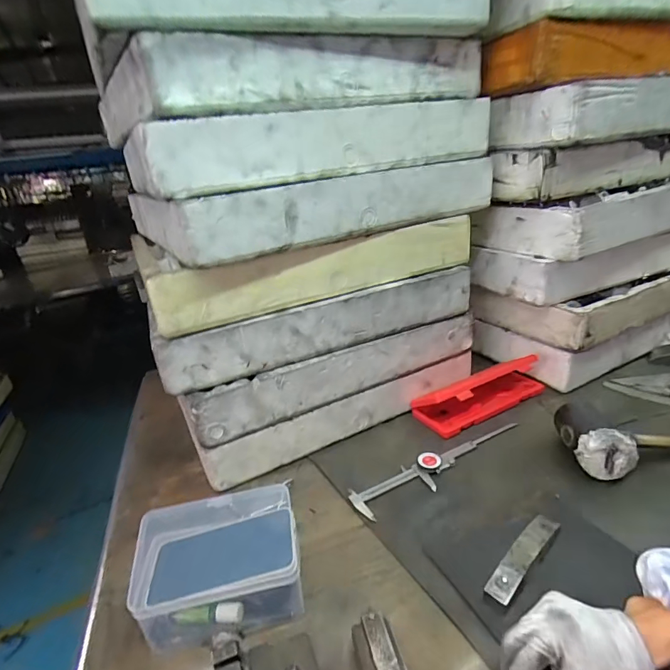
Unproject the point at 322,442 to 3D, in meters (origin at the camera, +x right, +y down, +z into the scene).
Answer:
(-0.023, 0.189, 0.730)

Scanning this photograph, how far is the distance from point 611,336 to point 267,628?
0.787 metres

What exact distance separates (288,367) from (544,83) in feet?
2.022

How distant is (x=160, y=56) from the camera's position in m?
0.449

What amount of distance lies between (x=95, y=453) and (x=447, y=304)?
1.814 metres

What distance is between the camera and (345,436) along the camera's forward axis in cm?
75.3

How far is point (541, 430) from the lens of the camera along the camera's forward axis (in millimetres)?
726

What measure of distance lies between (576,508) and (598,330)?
1.176 ft

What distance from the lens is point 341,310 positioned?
66.9 centimetres

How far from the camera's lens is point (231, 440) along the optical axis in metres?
0.639

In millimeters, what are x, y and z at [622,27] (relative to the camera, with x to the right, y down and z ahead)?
(475, -509, 687)

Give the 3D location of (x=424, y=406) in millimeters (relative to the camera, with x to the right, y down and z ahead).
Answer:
(166, 133, 772)

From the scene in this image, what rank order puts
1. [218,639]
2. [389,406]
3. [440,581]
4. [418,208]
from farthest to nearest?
1. [389,406]
2. [418,208]
3. [440,581]
4. [218,639]

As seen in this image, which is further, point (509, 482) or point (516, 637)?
point (509, 482)

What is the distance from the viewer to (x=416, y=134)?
2.130 feet

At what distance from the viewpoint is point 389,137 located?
2.061 feet

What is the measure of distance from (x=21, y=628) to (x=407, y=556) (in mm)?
1505

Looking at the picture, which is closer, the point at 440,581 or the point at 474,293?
the point at 440,581

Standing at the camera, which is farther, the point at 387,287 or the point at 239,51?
the point at 387,287

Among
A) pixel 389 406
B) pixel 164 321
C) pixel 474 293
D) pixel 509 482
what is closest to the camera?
pixel 164 321

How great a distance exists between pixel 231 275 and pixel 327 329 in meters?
0.181

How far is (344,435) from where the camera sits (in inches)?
29.60

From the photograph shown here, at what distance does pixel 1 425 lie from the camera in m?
2.186
